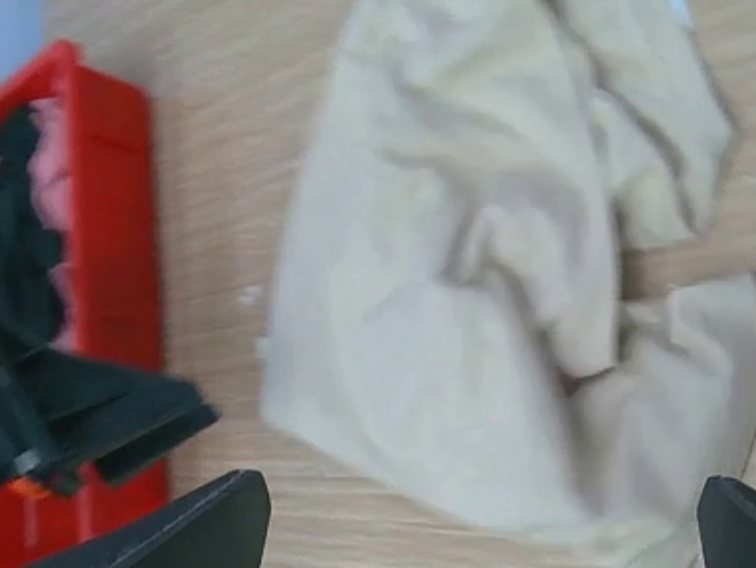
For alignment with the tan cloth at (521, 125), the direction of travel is right.
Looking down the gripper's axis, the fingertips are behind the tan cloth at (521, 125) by 310 millimetres.
